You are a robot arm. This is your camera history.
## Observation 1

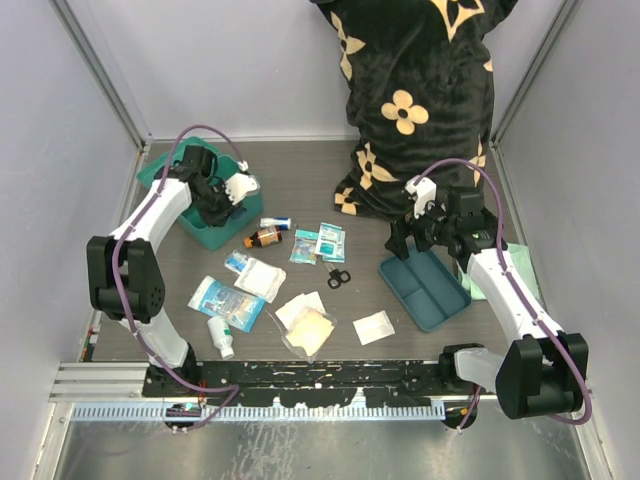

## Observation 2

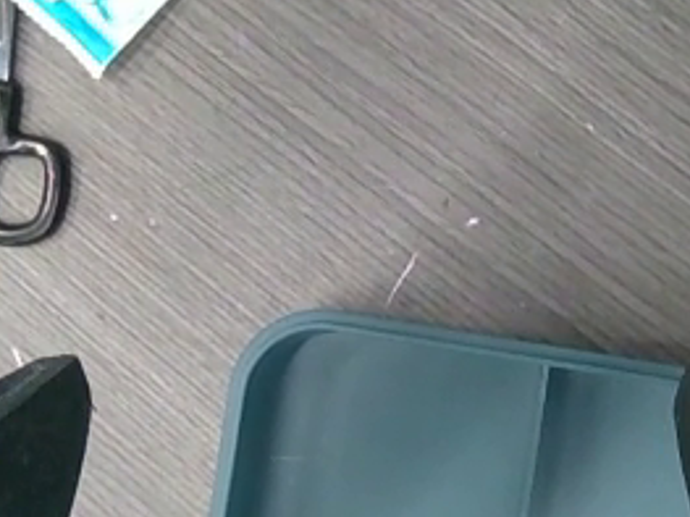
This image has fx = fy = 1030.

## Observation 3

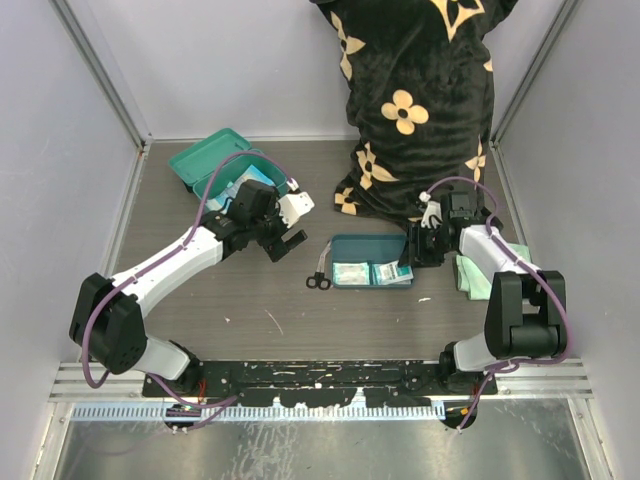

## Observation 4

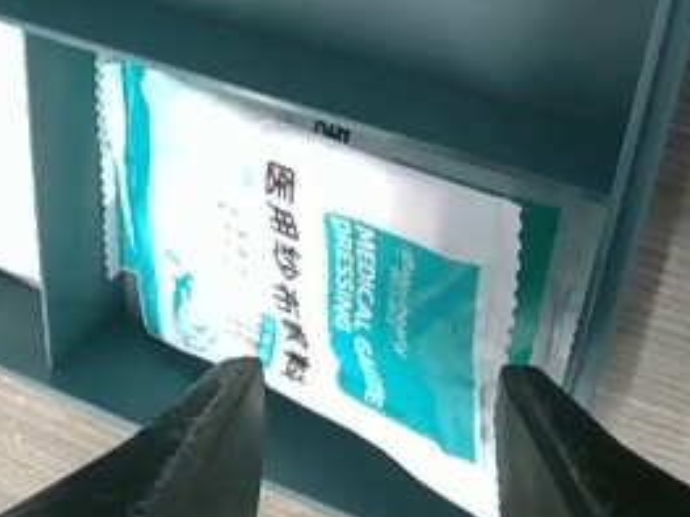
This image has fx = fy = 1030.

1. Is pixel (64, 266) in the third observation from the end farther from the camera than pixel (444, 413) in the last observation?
Yep.
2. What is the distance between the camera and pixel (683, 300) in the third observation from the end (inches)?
10.8 in.
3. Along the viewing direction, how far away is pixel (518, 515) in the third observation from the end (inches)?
10.9 in.
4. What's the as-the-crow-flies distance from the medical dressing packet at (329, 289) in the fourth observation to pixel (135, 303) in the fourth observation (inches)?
2.4 in.
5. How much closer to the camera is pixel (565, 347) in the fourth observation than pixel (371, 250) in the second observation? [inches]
4.8 in.
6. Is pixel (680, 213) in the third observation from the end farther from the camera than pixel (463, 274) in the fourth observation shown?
Yep.
